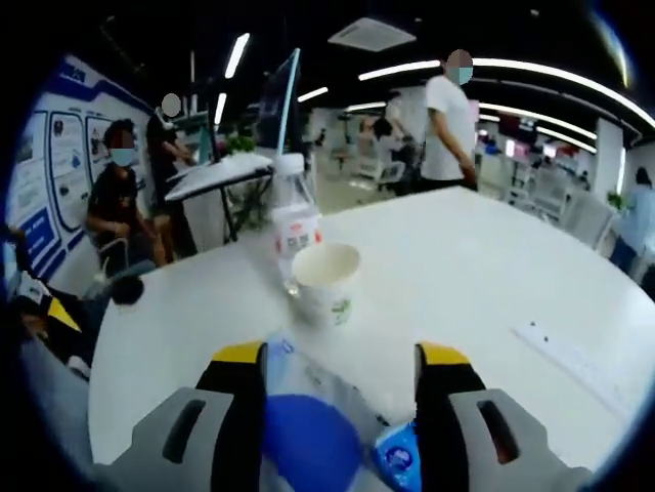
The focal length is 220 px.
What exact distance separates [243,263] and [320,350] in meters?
0.225

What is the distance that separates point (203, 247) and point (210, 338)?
1.709 metres

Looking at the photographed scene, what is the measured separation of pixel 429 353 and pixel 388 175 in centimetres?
268.2

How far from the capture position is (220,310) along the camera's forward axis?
0.858 feet

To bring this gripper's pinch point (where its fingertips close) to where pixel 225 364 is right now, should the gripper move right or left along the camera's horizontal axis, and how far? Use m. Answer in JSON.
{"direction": "left", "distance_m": 0.059}

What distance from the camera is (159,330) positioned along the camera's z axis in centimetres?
21.5

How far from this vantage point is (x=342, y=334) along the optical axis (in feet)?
0.757

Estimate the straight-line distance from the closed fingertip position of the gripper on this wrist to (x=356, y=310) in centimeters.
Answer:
13.8

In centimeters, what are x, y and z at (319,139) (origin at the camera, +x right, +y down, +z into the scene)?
(-42.2, -257.8, 463.7)

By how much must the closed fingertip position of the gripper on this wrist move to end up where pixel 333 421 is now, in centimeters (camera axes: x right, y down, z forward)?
(-1.5, 8.3, 0.7)

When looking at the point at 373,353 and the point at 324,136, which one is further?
the point at 324,136

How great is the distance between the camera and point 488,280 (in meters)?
0.290

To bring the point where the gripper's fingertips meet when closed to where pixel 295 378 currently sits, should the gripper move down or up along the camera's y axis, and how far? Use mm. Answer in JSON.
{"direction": "down", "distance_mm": 65}

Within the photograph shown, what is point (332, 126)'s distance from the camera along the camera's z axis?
4521mm

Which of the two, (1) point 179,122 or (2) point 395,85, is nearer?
(1) point 179,122

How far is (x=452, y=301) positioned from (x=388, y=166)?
2497 mm

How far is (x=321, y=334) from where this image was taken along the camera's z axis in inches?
9.11

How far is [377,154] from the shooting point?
2487 mm

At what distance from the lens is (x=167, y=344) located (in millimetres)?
197

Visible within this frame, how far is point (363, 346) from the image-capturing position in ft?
0.705

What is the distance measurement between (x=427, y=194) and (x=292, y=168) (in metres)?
0.606

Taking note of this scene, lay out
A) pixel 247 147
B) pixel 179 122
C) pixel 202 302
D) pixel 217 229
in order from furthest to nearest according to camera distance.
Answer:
1. pixel 179 122
2. pixel 247 147
3. pixel 217 229
4. pixel 202 302

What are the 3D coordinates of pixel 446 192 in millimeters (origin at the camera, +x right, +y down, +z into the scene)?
(405, -213, 715)

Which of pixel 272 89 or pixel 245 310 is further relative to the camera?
pixel 272 89

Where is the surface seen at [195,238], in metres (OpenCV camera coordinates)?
(-1.189, -0.094, 1.539)

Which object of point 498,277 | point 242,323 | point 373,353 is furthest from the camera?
point 498,277

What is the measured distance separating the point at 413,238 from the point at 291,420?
37.8 centimetres
